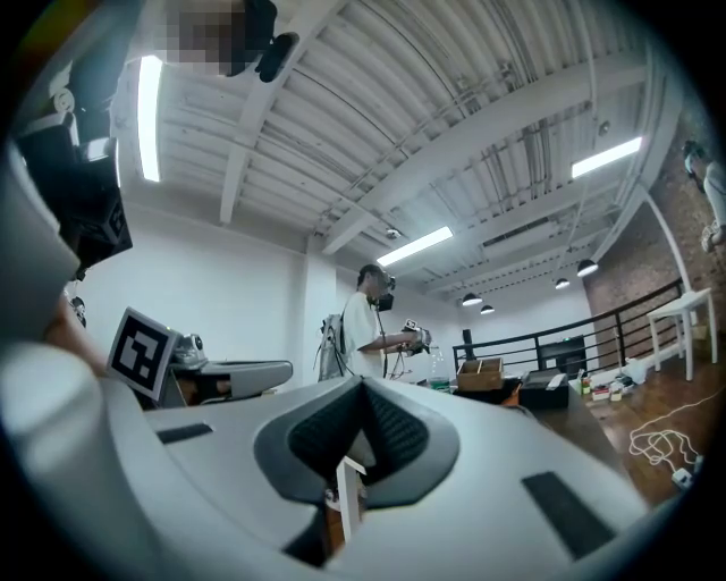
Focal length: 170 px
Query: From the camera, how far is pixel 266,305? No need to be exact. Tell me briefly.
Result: Around 2.0 meters.
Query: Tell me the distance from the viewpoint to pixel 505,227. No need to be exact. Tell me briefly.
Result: It's 2.1 meters away.
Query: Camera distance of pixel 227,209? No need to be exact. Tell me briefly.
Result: It's about 1.6 meters away.
